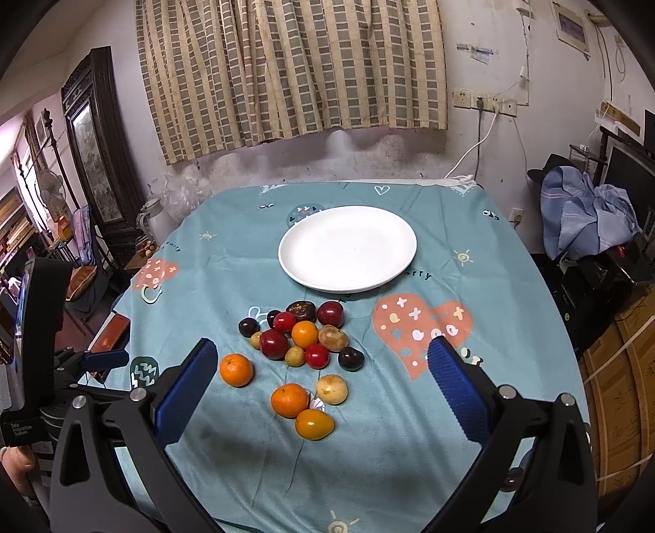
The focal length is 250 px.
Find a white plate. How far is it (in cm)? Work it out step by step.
Pixel: (353, 249)
Edge pixels: (278, 249), (416, 249)
Apparent span = 416 - 278 = 138 px
Real span: about 25.4 cm
Depth = focal length * real span / apparent span = 250 * 25.4 / 138 = 46.0 cm
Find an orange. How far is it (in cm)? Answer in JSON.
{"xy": [290, 398], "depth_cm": 25.6}
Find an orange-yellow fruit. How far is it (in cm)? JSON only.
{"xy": [315, 424], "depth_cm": 23.2}
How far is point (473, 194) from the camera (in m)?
0.55
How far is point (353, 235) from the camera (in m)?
0.52
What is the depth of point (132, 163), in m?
1.21
